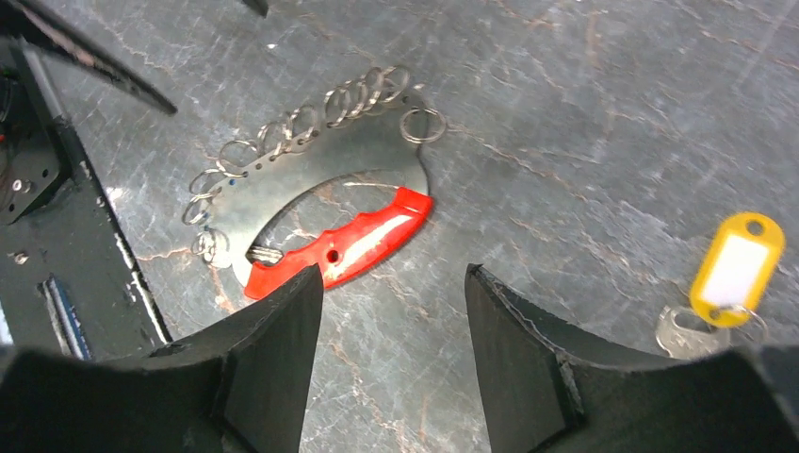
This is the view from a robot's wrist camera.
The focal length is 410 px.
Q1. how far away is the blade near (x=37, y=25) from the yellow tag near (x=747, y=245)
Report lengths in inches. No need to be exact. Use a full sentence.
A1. The distance separating the yellow tag near (x=747, y=245) and the blade near (x=37, y=25) is roughly 10 inches.

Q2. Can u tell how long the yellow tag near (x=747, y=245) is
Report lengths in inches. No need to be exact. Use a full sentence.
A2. Tip to tip, the yellow tag near (x=747, y=245) measures about 2 inches.

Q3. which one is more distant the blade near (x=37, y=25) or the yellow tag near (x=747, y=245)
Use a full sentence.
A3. Comparing the yellow tag near (x=747, y=245) and the blade near (x=37, y=25), the more distant object is the yellow tag.

